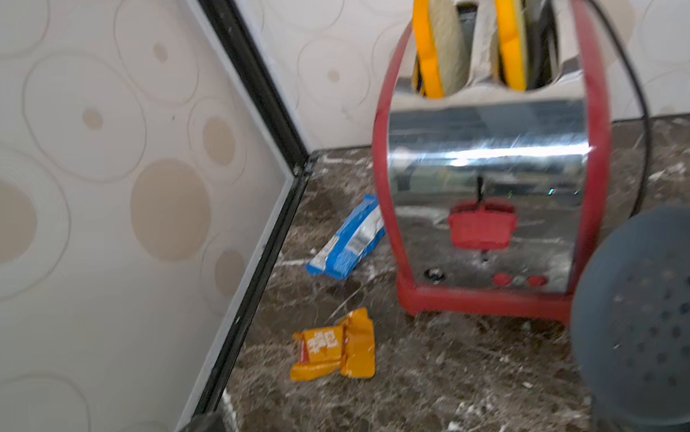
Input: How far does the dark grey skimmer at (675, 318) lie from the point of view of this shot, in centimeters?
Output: Roughly 14.7 cm from the viewpoint.
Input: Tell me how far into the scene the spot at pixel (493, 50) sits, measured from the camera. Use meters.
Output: I'd say 0.272 m.
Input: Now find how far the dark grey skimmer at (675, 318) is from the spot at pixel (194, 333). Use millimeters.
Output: About 455 mm, straight-line.
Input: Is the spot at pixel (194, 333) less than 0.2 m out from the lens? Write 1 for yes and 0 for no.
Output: 0
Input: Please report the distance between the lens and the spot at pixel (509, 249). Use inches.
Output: Its depth is about 10.8 in.
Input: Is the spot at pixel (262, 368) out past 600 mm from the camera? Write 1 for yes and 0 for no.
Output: 0
